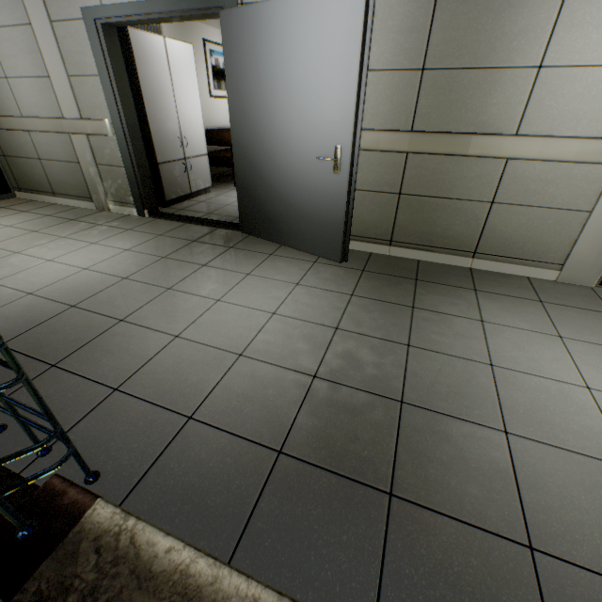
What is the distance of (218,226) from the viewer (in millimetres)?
3939

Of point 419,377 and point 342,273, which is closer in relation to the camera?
point 419,377

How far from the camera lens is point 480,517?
1.18 meters

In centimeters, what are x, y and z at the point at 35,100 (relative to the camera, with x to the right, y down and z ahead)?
(-351, -265, 397)

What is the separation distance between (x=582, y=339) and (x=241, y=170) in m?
3.35

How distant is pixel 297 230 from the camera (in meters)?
3.18

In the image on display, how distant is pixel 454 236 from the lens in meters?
2.99

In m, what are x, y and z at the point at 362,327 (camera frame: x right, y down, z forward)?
(0.45, 0.20, 2.19)

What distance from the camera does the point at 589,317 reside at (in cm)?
235

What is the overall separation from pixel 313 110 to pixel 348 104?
33cm

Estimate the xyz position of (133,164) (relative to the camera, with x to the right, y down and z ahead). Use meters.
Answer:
(-2.19, -1.78, 3.92)

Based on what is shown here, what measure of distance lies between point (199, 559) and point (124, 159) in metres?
4.45

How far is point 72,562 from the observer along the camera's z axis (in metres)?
0.91

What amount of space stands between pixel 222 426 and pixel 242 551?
1.75 ft

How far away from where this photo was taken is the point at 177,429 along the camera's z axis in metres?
1.48

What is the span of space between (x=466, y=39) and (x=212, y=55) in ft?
17.6

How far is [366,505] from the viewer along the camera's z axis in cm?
121

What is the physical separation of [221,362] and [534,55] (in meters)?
3.10

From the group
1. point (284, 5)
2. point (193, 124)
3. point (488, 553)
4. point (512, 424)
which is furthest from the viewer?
point (193, 124)

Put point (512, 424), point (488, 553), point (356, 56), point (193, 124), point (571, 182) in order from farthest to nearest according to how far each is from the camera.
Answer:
point (193, 124) → point (571, 182) → point (356, 56) → point (512, 424) → point (488, 553)

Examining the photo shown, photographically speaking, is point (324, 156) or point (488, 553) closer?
point (488, 553)

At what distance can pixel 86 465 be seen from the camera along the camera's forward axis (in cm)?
123

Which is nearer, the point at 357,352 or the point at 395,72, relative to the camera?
the point at 357,352
